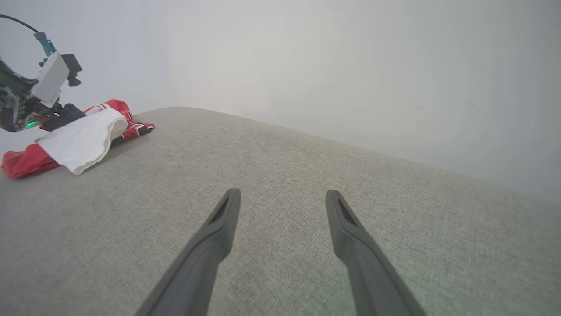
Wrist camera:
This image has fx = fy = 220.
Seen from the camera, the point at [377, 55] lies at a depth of 15 in.
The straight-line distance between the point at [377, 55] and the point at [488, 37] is 6 in.
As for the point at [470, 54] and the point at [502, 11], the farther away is the point at [470, 54].
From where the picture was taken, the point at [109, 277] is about 5 in away.
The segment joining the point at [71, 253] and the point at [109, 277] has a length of 2 in.
